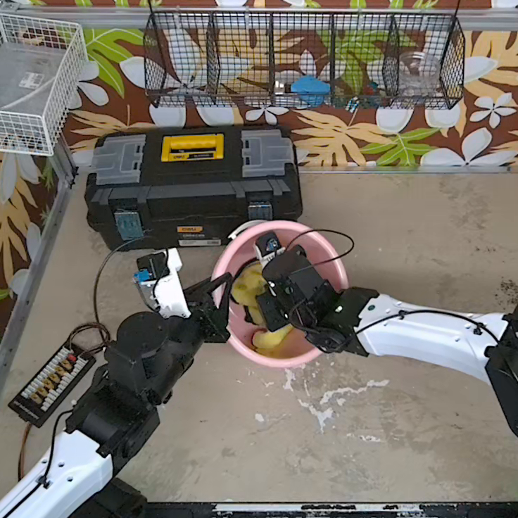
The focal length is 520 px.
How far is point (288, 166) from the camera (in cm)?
99.2
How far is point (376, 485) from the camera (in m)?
0.805
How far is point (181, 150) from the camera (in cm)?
103.8
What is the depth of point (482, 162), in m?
1.267
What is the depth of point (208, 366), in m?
0.934
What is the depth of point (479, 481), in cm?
81.0
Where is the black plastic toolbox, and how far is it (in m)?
(180, 184), 0.966 m
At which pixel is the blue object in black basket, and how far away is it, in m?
(312, 89), 0.963 m
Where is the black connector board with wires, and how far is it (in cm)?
(37, 400), 87.0 cm
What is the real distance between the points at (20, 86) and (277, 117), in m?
0.518
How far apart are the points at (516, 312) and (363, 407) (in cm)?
43.1
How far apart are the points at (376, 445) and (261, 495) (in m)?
0.200
